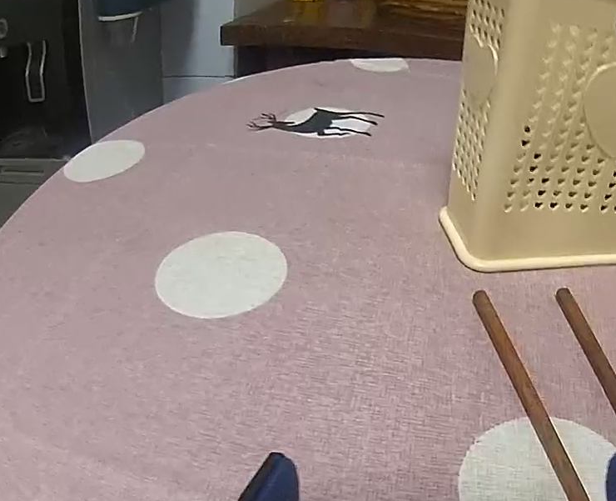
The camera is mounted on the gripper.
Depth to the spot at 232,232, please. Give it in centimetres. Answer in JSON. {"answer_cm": 29.6}
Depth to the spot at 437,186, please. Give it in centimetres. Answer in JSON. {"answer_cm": 33.1}
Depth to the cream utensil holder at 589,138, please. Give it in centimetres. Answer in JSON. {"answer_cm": 21.1}
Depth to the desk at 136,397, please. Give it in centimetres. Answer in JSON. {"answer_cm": 20.2}
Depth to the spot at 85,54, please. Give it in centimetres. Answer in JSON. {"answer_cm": 73.9}
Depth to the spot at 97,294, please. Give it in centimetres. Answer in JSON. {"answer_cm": 25.8}
